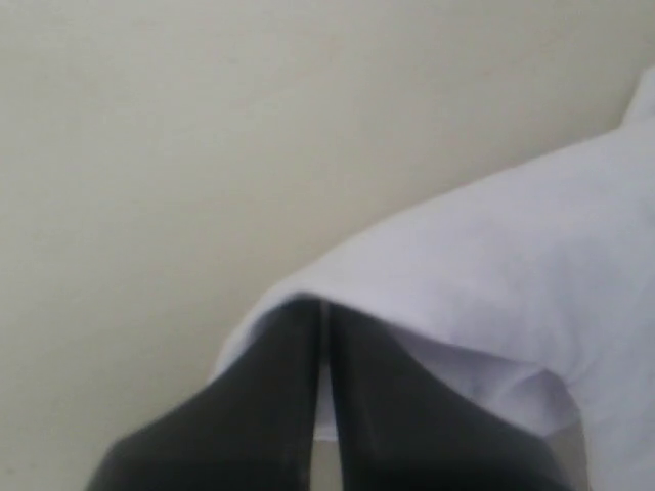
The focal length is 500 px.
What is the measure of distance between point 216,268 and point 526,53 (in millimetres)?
110

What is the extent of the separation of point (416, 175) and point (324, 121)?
0.030 metres

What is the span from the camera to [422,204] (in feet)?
0.447

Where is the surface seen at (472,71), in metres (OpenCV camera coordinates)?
(0.043, -0.044, 0.148)

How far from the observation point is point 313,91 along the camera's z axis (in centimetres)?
14.3

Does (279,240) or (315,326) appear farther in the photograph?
(279,240)

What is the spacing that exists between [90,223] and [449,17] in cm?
11.7

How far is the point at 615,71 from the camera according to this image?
0.152m

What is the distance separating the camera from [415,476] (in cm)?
5.0

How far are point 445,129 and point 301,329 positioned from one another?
80mm

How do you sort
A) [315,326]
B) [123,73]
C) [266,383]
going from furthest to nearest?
[123,73] → [315,326] → [266,383]

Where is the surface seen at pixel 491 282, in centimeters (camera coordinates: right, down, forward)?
(4.3, 1.6, 13.1)

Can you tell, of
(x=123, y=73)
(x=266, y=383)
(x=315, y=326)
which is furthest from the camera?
(x=123, y=73)

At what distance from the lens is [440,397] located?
0.074 meters

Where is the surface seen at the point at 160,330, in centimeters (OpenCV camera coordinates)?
(-4.5, 2.9, 13.7)

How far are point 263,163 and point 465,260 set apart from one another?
0.061 metres

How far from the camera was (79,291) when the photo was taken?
13.5 centimetres

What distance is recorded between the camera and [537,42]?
0.493 ft

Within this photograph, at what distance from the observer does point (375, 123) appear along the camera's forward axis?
0.475ft

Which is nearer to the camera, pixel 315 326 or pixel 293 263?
pixel 315 326

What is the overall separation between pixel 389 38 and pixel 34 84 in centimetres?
9.8

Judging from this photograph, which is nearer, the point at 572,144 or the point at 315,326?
the point at 315,326

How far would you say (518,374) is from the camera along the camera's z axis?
135 millimetres
